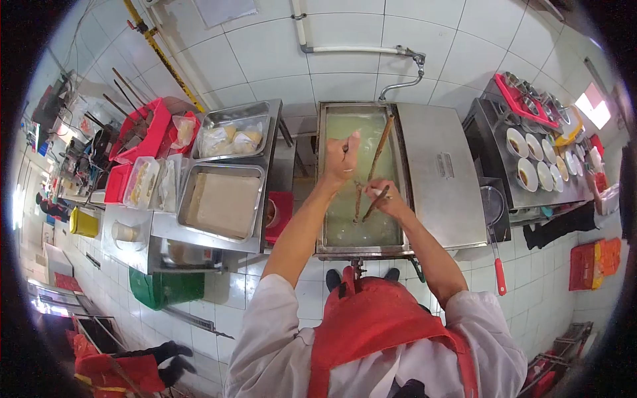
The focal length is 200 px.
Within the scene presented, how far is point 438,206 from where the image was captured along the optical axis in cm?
62.3

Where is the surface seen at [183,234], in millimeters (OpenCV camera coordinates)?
(-543, 159, 641)

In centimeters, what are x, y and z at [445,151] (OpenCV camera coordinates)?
(47.0, -16.1, 67.0)

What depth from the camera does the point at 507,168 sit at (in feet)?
1.99

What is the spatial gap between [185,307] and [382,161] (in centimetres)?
190.3

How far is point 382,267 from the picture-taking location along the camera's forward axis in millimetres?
1333

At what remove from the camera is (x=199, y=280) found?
49.54 inches

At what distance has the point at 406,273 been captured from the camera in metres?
1.29

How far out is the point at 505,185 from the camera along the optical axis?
619 millimetres

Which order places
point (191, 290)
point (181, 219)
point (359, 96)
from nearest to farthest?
point (181, 219)
point (359, 96)
point (191, 290)

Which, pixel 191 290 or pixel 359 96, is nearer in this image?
pixel 359 96

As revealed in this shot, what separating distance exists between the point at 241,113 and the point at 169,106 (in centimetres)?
54.7

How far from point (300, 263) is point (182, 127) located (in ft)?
2.79

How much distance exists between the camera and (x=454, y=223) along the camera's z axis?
59.7 cm

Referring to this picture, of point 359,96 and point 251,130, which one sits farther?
point 359,96

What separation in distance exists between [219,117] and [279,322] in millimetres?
927

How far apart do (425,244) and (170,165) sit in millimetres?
938

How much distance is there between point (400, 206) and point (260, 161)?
0.51 metres

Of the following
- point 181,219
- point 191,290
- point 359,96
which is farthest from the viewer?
point 191,290

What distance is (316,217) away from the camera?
0.40 metres

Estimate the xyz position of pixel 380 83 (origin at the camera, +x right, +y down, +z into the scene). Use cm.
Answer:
(25.8, -49.6, 80.4)

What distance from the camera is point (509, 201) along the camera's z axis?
1.942 feet
